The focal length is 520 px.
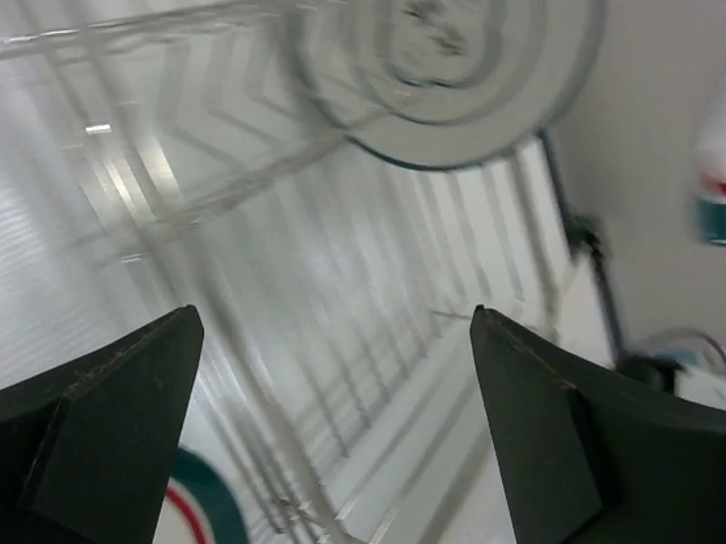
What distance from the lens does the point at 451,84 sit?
0.356 m

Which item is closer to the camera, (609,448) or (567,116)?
(609,448)

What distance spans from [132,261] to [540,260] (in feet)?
1.909

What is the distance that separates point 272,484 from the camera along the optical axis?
1.125ft

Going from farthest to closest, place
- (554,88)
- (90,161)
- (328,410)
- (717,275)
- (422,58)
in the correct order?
(717,275)
(328,410)
(422,58)
(554,88)
(90,161)

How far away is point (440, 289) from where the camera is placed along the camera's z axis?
516mm

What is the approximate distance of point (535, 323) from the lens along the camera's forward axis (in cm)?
69.4

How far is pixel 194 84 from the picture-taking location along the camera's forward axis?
0.309 m

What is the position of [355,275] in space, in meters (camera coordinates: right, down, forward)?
(-0.006, 0.003, 0.417)

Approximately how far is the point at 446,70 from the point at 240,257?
7.48 inches

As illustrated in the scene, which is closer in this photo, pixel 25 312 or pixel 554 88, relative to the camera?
pixel 25 312

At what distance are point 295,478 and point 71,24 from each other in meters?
0.307

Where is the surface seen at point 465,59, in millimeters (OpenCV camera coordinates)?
(70, -145, 346)

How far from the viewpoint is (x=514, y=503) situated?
0.376 feet

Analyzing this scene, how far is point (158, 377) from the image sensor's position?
0.119 meters

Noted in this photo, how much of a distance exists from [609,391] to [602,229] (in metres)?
0.988

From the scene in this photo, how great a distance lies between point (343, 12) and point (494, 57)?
0.356 ft

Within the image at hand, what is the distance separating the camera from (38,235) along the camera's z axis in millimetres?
242

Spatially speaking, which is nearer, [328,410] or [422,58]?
[422,58]

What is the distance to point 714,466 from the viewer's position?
0.051 m

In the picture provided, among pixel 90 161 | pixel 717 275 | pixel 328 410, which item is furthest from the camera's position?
pixel 717 275

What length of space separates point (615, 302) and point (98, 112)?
1005 millimetres

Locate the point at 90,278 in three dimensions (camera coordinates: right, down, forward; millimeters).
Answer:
(-139, 3, 259)
